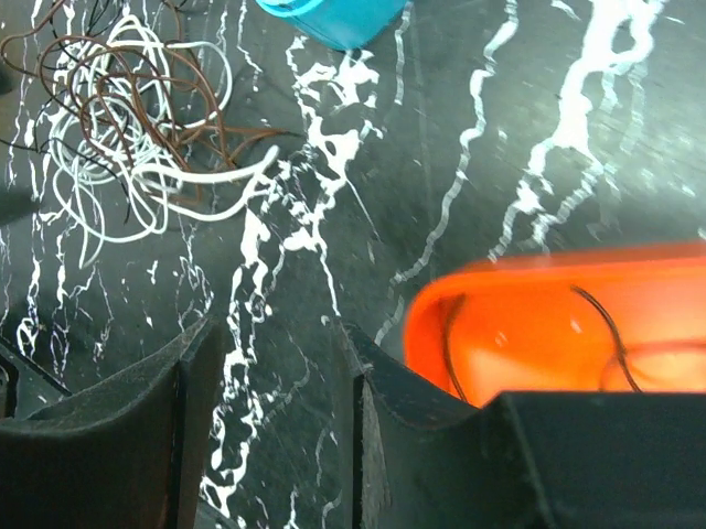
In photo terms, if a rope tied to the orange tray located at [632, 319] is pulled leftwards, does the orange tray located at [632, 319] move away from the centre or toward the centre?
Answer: toward the centre
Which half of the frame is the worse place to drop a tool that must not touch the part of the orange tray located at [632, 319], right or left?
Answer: right
